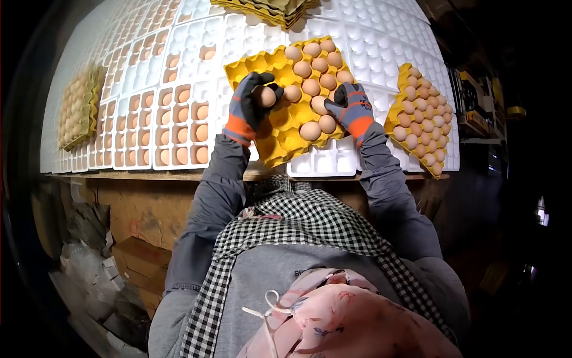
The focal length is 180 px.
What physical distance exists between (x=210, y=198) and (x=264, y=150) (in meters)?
0.189

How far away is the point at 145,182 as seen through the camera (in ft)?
3.954

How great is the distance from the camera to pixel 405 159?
0.458 meters

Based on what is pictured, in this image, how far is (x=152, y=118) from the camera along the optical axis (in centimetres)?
41.2

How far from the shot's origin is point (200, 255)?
220 millimetres

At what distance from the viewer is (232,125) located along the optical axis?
11.44 inches

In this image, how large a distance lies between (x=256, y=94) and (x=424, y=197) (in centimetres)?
182.3

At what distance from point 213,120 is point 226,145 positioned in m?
0.177

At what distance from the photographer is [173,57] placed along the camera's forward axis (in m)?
0.419

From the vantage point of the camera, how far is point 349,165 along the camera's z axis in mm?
490

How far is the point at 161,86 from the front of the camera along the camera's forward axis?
0.406 meters

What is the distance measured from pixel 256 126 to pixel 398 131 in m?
0.370

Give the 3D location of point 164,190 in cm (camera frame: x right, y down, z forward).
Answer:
(-88.8, 13.4, 122.9)

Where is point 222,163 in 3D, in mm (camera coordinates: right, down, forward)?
(-92, -16, 292)

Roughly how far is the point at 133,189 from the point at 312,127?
1573 millimetres

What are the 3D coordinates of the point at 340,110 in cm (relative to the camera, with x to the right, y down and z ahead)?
(12.6, -12.6, 34.0)

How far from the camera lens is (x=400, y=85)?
0.426 m

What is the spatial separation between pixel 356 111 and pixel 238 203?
0.286 metres
